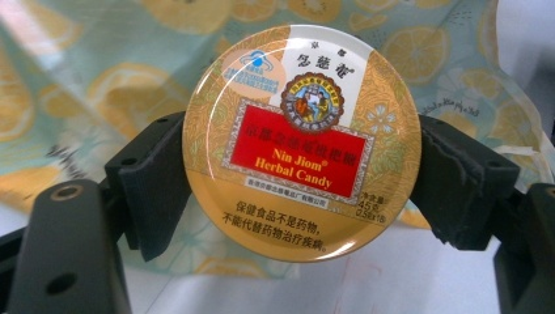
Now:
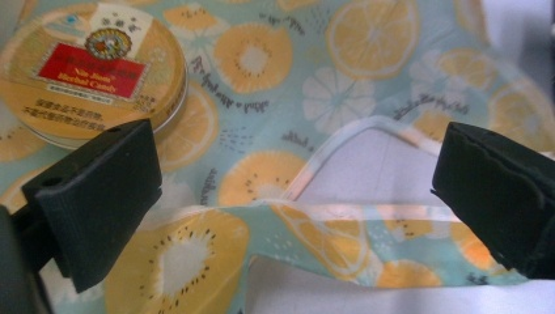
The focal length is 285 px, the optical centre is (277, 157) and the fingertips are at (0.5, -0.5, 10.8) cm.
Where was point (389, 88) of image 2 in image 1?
[421, 92]
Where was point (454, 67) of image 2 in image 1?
[472, 81]
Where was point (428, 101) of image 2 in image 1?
[449, 104]
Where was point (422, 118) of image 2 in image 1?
[443, 115]
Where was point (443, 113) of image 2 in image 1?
[459, 113]
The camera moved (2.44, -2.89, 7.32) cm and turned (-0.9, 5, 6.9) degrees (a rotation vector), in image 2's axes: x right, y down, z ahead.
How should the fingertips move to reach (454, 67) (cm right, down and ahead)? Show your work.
Match in image 1: (472, 81)
Lens distortion: small
Without the rotation = (472, 81) rotated by (0.9, -5, -6.9) degrees = (428, 60)
Parallax in x = 428 - 454 = -26 px
Pixels from centre = 428 - 277 = 151 px
Depth = (focal length × move right - pixels from centre × move ahead) / parallax = (285 × 2.44 - 151 × 7.32) / (-26) = (695.4 - 1105.32) / (-26) = -409.92 / (-26) = 15.8 cm
Right of the camera ≈ 10.0 cm
Down from the camera ≈ -5.0 cm
From the fingertips = (right, down, depth) - fingertips = (10.0, -5.0, 15.8) - (0.5, -0.5, 10.8) = (9.5, -4.5, 5.0) cm
Is that point where the fingertips would close? no
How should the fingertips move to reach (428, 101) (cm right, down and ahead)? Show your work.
Match in image 1: (449, 104)
Lens distortion: small
Without the rotation = (449, 104) rotated by (0.9, -5, -6.9) degrees = (410, 84)
Parallax in x = 410 - 428 = -18 px
Pixels from centre = 410 - 277 = 133 px
Depth = (focal length × move right - pixels from centre × move ahead) / parallax = (285 × 2.44 - 133 × 7.32) / (-18) = (695.4 - 973.56) / (-18) = -278.16 / (-18) = 15.5 cm
Right of the camera = (x - centre x) × depth / focal length = (428 - 277) × 15.5 / 285 = 8.2 cm
Down from the camera = (y - centre y) × depth / focal length = (101 - 157) × 15.5 / 285 = -3.0 cm
From the fingertips = (right, down, depth) - fingertips = (8.2, -3.0, 15.5) - (0.5, -0.5, 10.8) = (7.7, -2.5, 4.7) cm
Is that point where the fingertips would close? no
